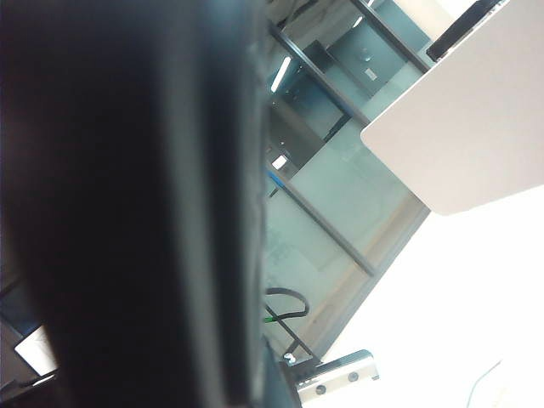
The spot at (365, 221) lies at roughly 140.8 in from the camera.
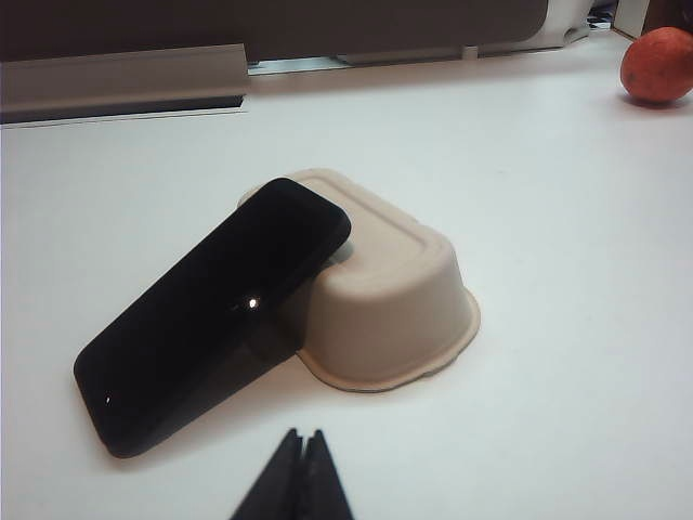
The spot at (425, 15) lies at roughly 27.9 in from the camera.
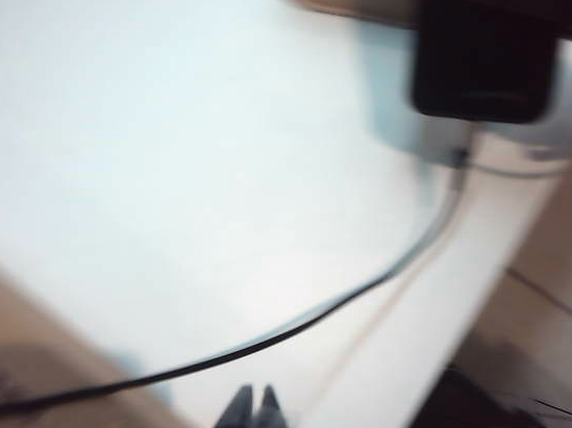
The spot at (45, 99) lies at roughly 12.1 in from the camera.
